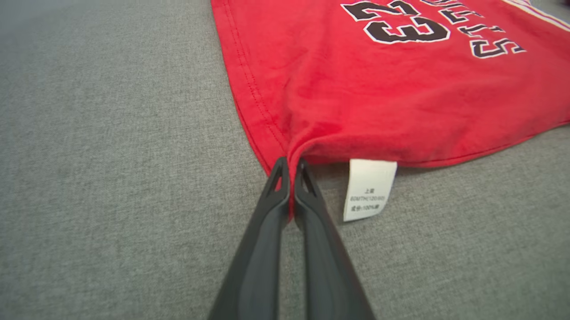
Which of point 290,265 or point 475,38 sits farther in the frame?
point 475,38

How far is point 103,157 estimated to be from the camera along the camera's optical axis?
12.6cm

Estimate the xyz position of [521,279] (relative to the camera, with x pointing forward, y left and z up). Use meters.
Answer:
(0.102, -0.120, -0.063)

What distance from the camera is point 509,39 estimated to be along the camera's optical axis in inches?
7.96

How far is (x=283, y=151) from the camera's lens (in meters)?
0.129

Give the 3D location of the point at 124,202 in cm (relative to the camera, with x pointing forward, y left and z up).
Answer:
(11.3, 8.3, -2.5)

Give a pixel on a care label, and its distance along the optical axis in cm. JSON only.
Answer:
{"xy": [369, 189], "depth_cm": 11.5}

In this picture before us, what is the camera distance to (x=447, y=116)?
143mm

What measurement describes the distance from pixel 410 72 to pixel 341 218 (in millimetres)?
133

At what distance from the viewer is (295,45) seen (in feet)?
0.602

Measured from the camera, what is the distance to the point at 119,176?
12.0 centimetres

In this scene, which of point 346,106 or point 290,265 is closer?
point 290,265

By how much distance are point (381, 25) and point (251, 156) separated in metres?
0.187

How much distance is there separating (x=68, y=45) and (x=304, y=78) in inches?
8.98

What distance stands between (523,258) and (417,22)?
213 mm

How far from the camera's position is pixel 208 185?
0.119 meters

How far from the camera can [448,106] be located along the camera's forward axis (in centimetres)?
14.8
